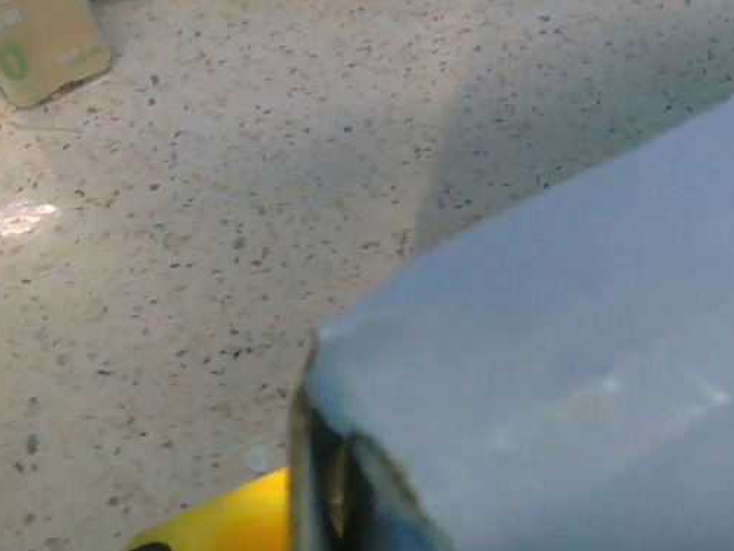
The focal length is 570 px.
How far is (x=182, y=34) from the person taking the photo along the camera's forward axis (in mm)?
237

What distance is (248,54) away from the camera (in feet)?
0.765

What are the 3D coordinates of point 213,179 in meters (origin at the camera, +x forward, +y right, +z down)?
(0.204, -0.055, -0.034)

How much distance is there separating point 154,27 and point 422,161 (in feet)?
0.422

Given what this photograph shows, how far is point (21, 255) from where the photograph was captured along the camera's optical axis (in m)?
0.185

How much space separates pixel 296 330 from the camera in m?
0.179

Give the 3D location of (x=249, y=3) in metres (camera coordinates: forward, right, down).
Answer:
(0.247, -0.051, -0.119)

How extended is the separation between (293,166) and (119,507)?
0.124m

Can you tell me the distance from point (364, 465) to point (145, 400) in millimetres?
105

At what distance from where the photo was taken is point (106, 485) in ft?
0.507

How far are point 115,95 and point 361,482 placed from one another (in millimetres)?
197

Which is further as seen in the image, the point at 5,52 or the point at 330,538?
the point at 5,52

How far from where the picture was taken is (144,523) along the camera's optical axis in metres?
0.151

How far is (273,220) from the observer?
19.7 cm

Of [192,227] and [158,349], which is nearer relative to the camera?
[158,349]

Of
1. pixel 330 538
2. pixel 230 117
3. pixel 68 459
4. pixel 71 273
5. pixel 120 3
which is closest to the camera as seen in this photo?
pixel 330 538

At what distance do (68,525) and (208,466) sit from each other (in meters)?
0.039

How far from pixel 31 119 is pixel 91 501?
0.472 ft

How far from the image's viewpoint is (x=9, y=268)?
18.3 centimetres

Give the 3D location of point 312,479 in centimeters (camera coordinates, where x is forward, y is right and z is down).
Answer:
(8.0, -0.8, 2.9)

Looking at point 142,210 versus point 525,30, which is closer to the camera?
point 142,210

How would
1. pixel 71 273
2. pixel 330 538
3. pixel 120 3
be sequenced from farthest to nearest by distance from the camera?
1. pixel 120 3
2. pixel 71 273
3. pixel 330 538

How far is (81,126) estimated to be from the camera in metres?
0.211
